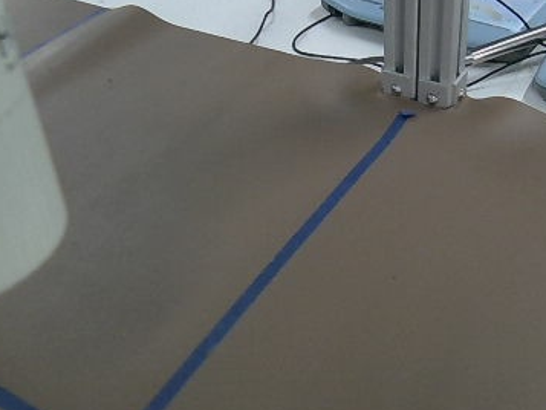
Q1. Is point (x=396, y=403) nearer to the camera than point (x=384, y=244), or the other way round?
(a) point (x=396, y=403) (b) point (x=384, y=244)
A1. (a)

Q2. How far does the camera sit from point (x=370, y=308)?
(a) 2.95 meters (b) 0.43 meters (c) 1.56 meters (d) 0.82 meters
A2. (b)

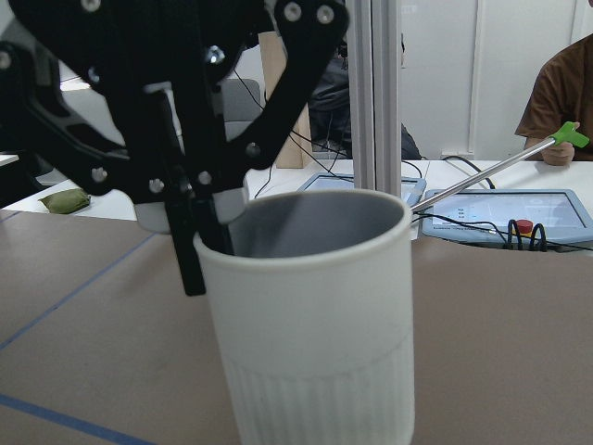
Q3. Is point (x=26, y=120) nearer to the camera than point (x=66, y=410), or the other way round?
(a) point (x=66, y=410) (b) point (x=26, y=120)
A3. (b)

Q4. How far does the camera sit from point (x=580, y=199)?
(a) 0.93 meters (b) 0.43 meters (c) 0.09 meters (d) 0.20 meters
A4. (a)

